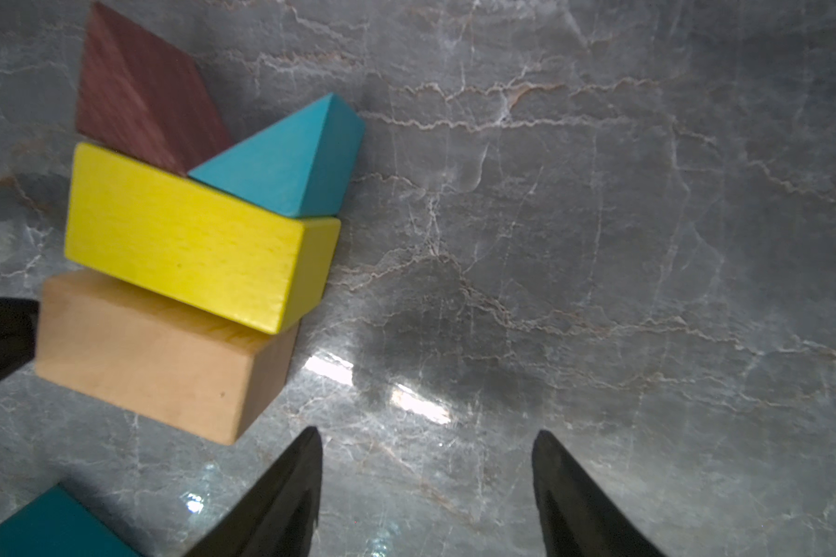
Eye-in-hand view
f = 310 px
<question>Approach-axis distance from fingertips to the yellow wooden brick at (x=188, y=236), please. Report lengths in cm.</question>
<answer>Approx. 1.1 cm</answer>
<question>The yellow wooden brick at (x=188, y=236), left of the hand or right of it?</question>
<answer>Left</answer>
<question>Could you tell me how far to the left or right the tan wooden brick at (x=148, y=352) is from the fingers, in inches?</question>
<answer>2.9 in to the left</answer>
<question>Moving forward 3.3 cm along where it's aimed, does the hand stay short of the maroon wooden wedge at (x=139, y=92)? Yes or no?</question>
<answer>No</answer>
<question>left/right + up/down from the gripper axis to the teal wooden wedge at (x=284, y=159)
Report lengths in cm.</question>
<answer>3.3 cm to the left and 7.7 cm up</answer>
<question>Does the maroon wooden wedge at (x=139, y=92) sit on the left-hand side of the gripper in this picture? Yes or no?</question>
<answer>Yes</answer>
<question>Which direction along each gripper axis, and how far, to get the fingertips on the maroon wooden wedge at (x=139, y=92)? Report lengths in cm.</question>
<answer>6.9 cm to the left, 9.0 cm up and 2.2 cm forward</answer>
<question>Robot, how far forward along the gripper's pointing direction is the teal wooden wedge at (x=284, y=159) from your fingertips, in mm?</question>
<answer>Approx. 15 mm</answer>
